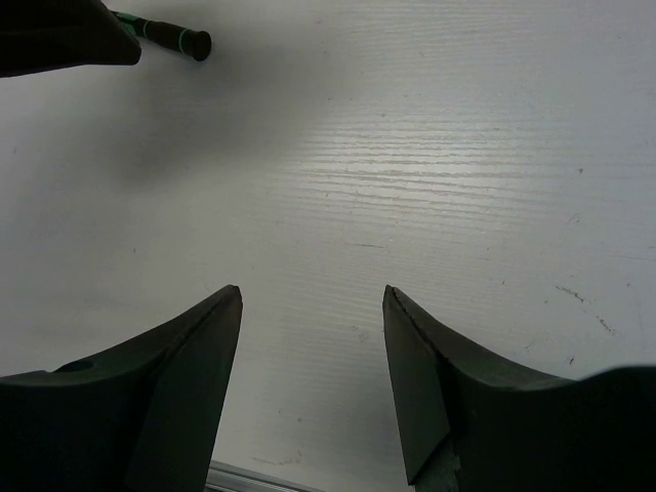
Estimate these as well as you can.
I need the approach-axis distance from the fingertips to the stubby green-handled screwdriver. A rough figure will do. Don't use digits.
One hundred ninety-five millimetres.
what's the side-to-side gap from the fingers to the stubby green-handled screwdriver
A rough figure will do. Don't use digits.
Left by eighty-six millimetres.
